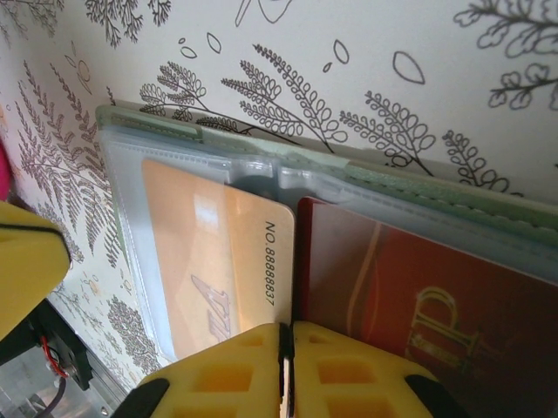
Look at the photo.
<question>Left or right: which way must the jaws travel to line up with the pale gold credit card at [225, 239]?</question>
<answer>Pretty sure it's left.</answer>
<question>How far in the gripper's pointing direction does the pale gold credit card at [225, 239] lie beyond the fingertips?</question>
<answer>I'd say 1.1 cm.</answer>
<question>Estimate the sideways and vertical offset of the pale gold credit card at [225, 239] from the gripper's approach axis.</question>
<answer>Shift 1.6 cm left and 2.5 cm up.</answer>
